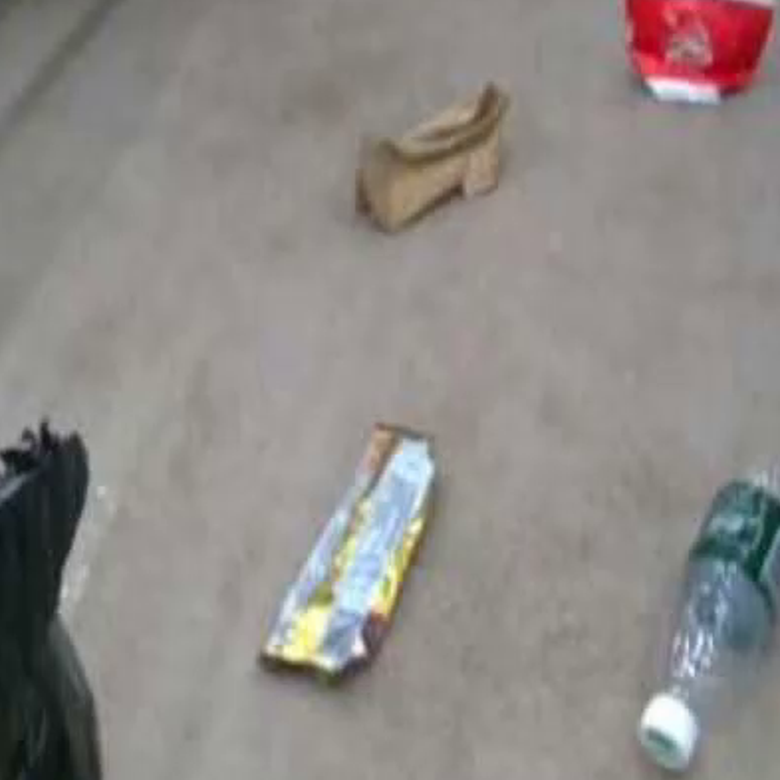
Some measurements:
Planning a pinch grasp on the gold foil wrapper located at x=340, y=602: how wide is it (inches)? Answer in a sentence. A gripper closing on the gold foil wrapper located at x=340, y=602 needs an opening of about 2.7 inches.
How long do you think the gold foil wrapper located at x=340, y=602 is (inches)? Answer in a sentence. The overall length of the gold foil wrapper located at x=340, y=602 works out to 7.1 inches.
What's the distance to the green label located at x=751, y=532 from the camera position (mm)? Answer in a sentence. Seen from the camera, the green label located at x=751, y=532 lies at a depth of 592 millimeters.
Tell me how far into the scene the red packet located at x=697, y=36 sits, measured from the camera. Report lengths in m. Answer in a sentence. Relative to the camera, the red packet located at x=697, y=36 sits at a depth of 1.065 meters.
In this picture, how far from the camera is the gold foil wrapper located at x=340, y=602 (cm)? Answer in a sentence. The gold foil wrapper located at x=340, y=602 has a depth from the camera of 66.3 centimeters.
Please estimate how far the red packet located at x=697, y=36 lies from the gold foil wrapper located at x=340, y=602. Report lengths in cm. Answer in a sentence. The actual distance between the red packet located at x=697, y=36 and the gold foil wrapper located at x=340, y=602 is close to 69.2 centimeters.
